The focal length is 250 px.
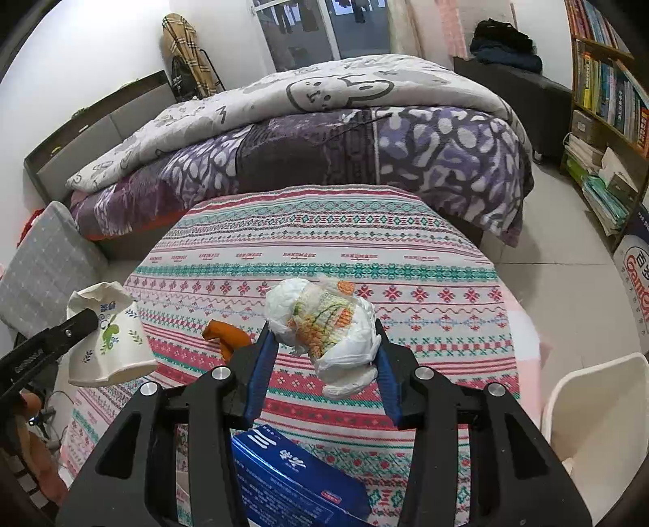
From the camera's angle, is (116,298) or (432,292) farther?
(432,292)

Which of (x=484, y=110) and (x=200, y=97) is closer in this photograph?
(x=484, y=110)

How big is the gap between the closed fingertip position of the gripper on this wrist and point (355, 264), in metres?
0.158

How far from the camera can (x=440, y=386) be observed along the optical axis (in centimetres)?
6.9

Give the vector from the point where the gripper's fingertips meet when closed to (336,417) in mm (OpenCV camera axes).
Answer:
(9, 94, 55)

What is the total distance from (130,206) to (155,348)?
0.590 metres

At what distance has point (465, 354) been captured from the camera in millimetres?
191

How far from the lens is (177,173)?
503 millimetres

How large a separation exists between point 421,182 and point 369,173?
88 millimetres

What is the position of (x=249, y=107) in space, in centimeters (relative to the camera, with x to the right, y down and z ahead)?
(-16.8, -35.2, 46.1)

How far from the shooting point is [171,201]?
53.5 centimetres

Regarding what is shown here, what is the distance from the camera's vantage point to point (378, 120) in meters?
0.365

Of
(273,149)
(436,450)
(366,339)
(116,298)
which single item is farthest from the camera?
(273,149)

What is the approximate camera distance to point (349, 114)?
0.388 m

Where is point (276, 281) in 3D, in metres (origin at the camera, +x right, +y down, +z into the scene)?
(-0.056, 0.020, 0.288)

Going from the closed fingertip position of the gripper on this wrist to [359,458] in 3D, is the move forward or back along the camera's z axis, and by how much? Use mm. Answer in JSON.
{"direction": "forward", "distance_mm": 27}

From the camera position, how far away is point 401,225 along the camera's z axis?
31.4 cm

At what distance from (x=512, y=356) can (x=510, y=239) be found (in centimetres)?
30.2

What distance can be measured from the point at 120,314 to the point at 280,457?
6.72 inches

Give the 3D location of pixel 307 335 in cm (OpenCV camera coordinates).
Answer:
(-0.7, 3.0, 10.5)

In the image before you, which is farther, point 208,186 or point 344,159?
point 208,186

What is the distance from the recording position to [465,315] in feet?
0.709

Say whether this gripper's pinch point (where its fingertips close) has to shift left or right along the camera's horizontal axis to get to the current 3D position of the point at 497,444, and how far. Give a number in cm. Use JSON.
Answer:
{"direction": "right", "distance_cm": 4.5}

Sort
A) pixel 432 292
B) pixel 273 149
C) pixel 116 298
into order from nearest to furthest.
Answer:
pixel 116 298
pixel 432 292
pixel 273 149

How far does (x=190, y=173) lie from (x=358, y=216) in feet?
1.357

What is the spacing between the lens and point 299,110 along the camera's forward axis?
0.442 metres

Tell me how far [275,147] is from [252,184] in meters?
0.087
